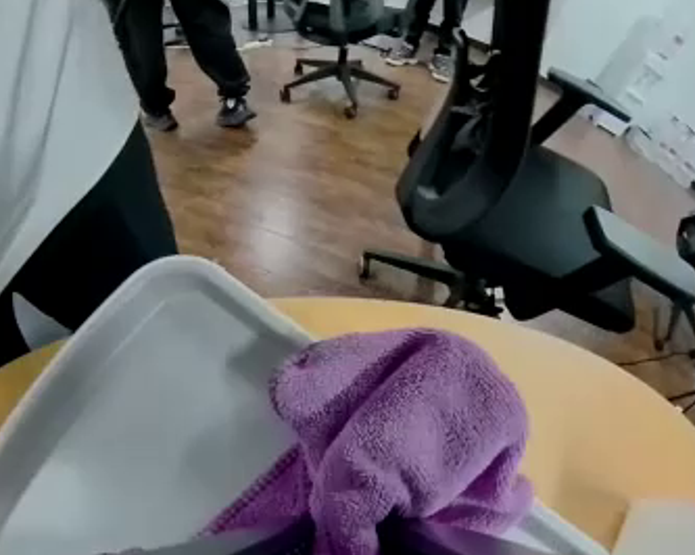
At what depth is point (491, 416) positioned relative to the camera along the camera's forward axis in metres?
0.09

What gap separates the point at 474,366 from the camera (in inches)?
3.92

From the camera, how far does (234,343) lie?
0.430ft

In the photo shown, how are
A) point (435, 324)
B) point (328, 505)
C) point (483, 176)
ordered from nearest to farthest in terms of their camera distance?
point (328, 505)
point (435, 324)
point (483, 176)

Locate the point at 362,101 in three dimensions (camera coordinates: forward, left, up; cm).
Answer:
(168.5, -7.2, 95.5)

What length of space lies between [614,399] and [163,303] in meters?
0.27

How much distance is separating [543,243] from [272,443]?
60.8 cm

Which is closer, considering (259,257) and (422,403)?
(422,403)

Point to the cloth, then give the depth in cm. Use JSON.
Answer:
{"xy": [397, 437], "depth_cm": 8.9}

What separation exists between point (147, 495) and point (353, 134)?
1.60 m

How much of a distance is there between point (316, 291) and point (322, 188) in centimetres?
46.9

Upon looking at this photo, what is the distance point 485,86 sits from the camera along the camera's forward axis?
479 millimetres

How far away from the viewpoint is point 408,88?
1.84m

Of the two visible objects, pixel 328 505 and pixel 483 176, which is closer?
pixel 328 505

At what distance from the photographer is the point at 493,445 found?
90 mm

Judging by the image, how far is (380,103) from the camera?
1697 mm

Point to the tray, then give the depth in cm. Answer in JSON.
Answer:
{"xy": [120, 437], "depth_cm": 10.3}

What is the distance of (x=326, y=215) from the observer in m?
1.19

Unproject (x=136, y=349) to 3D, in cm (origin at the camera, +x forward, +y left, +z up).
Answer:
(12.3, 9.4, -2.7)
